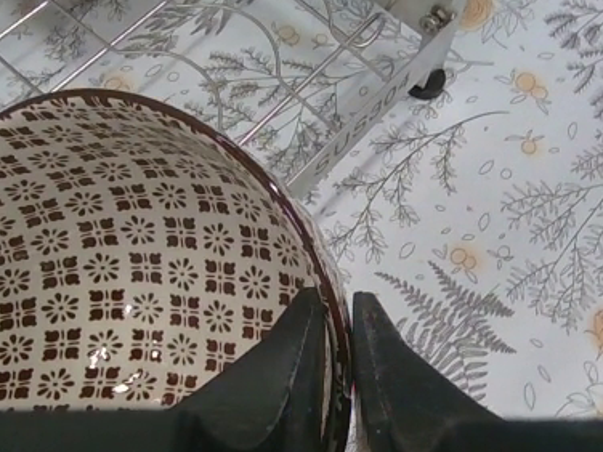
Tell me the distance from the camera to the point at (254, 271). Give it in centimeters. About 19.0 cm from the camera.
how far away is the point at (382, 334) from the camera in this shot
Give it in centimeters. Somewhere near 11.2 cm.
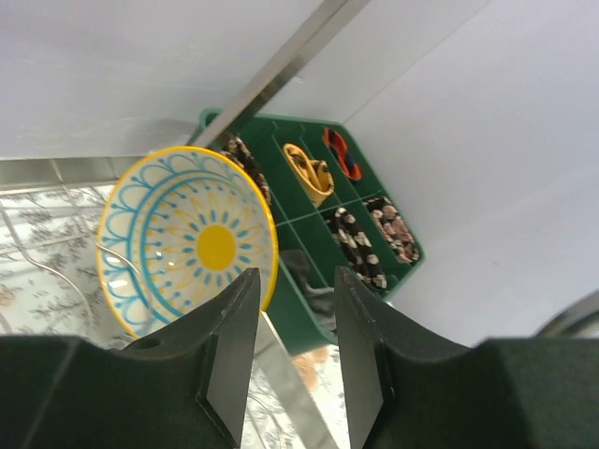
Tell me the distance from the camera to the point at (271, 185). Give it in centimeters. About 42.0 cm from the camera.
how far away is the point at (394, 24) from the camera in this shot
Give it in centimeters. Somewhere near 42.2 cm.
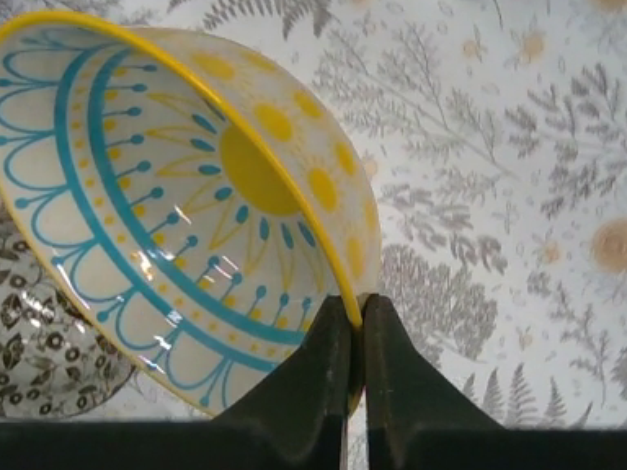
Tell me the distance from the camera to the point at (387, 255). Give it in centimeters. About 42.4 cm from the camera.
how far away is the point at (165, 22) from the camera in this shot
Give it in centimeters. Somewhere near 37.0 cm.
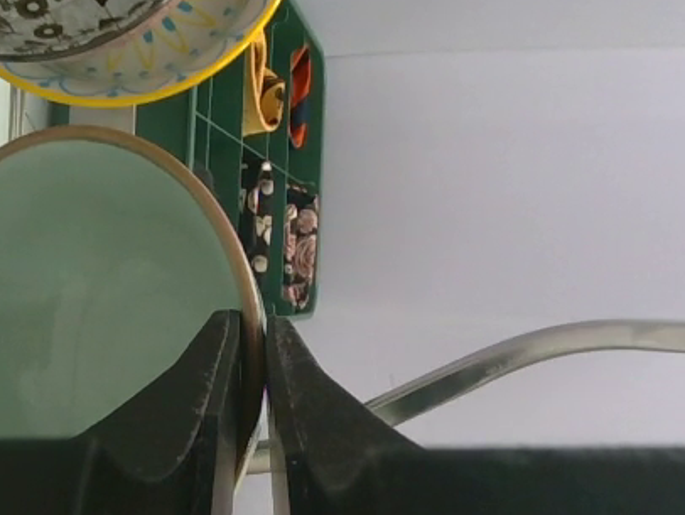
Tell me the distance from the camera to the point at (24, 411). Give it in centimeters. About 17.1 cm from the camera.
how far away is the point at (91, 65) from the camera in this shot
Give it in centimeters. Somewhere near 21.2 cm.
